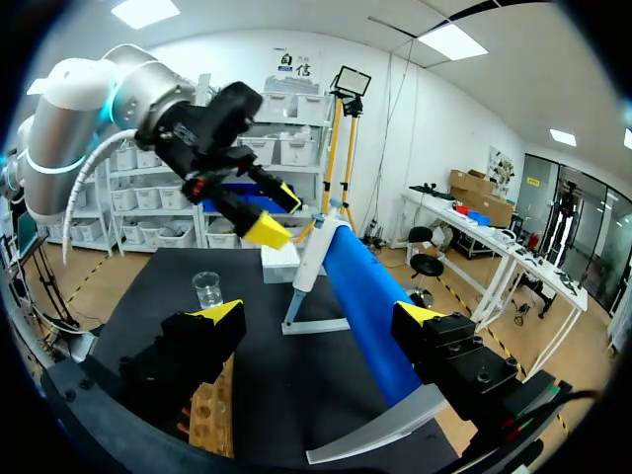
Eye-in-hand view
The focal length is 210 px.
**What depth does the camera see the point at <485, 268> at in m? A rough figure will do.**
2.3

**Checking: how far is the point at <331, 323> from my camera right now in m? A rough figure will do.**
0.4

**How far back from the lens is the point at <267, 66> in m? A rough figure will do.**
1.7

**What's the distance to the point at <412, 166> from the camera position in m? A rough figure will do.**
2.6

